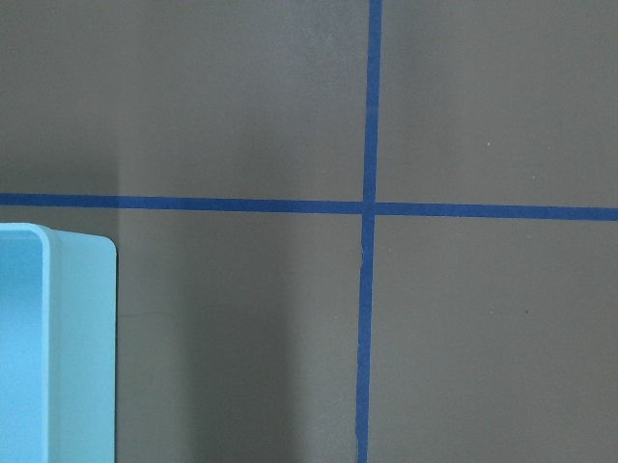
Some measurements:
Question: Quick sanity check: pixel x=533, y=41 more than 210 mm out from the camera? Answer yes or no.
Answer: Yes

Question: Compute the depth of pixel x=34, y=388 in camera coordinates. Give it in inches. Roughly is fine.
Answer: I'd say 15 in.

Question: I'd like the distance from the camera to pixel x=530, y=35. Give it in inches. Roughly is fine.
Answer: The camera is 14 in from pixel x=530, y=35.

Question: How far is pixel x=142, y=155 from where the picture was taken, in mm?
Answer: About 372 mm.

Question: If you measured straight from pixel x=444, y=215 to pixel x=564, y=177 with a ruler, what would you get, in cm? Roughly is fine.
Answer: That's roughly 10 cm.

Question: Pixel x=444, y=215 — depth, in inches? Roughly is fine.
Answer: The camera is 14 in from pixel x=444, y=215.

